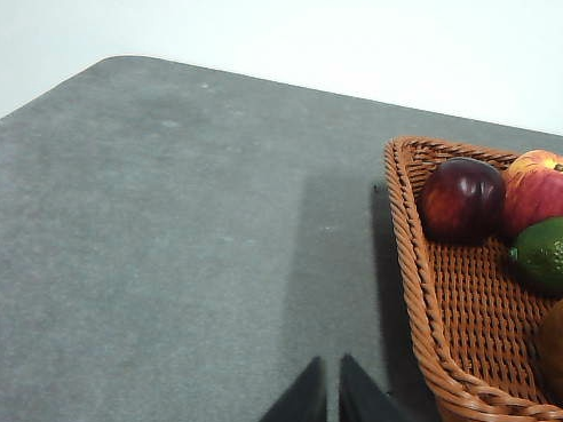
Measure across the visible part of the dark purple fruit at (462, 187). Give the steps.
True size ≈ 6.2 cm
Edges: (462, 158), (462, 243)
Apparent size = 243 - 158 = 85 px
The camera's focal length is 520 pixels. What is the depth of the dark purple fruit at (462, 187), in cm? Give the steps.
Depth = focal length × true size / apparent size = 520 × 6.2 / 85 = 37.9 cm
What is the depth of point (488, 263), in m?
0.386
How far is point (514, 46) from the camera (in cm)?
67.0
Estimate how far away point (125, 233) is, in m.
0.349
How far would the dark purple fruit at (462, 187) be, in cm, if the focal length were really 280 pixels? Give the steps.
Depth = focal length × true size / apparent size = 280 × 6.2 / 85 = 20.4 cm
